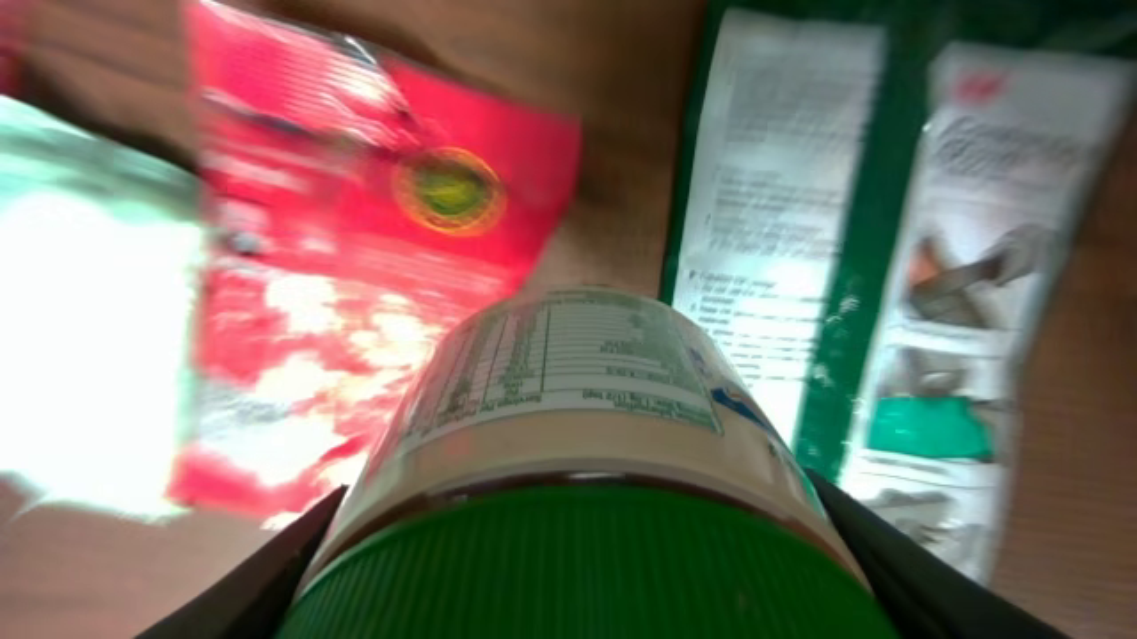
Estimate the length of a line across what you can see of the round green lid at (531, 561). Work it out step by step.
True size ≈ 4.9 cm
Edge pixels: (336, 561), (832, 561)
Apparent size = 832 - 336 = 496 px
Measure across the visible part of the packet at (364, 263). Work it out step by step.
True size ≈ 9.0 cm
Edge pixels: (213, 258), (527, 269)
Apparent size = √((527 - 213)² + (269 - 258)²) = 314 px
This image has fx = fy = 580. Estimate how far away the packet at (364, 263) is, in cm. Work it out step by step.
Distance = focal length × true size / apparent size = 580 × 9.0 / 314 = 16.6 cm
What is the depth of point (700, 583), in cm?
4.7
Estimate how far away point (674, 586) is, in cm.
4.7
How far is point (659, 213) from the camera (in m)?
0.191
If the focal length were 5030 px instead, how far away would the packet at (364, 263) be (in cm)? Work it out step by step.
Distance = focal length × true size / apparent size = 5030 × 9.0 / 314 = 144.2 cm
